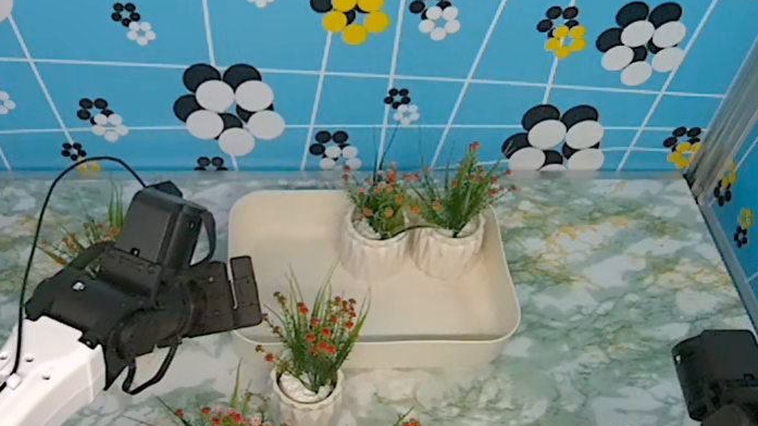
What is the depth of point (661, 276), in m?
1.11
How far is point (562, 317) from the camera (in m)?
1.06
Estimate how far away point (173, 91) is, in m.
1.16
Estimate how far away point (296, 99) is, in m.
1.18
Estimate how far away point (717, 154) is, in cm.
119.2
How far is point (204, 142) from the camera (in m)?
1.21
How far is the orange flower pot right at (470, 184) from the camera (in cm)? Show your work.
Real span ≈ 10.6 cm
Edges: (437, 206), (503, 161)
Span in pixels = √((503 − 437)² + (206 − 161)²) = 80 px
Focal length ≈ 800 px
Depth = focal length × real span / span in pixels = 800 × 10.6 / 80 = 106.0 cm
